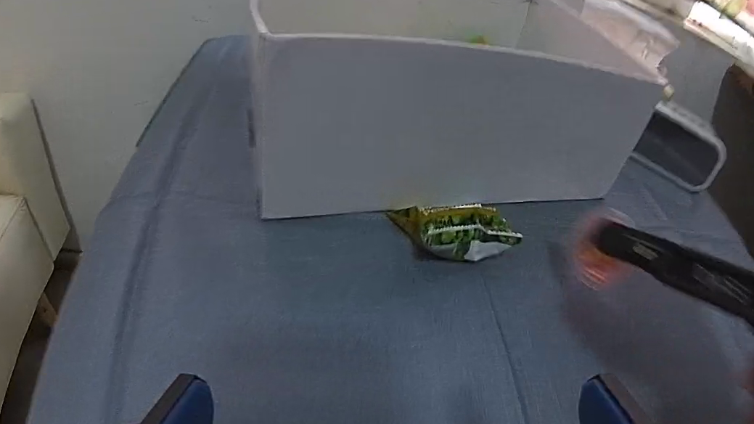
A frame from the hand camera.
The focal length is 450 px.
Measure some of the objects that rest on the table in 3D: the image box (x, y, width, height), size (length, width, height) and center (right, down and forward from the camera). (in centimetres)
- green snack bag: [387, 204, 136, 58]; [7.9, 3.4, 3.1]; [4.4, 1.4, 26.6] cm

